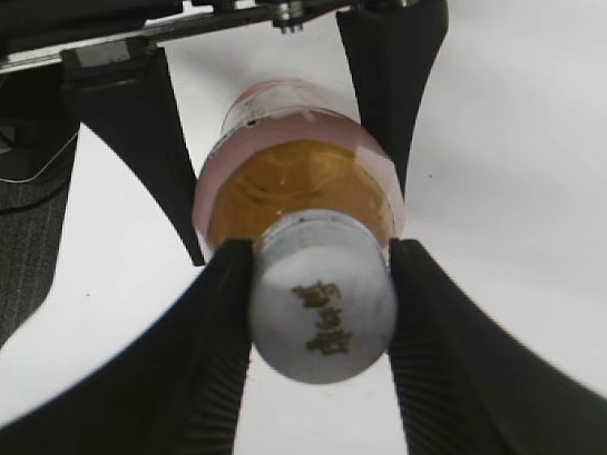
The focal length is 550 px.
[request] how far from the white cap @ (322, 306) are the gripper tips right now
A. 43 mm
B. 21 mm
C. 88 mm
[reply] B
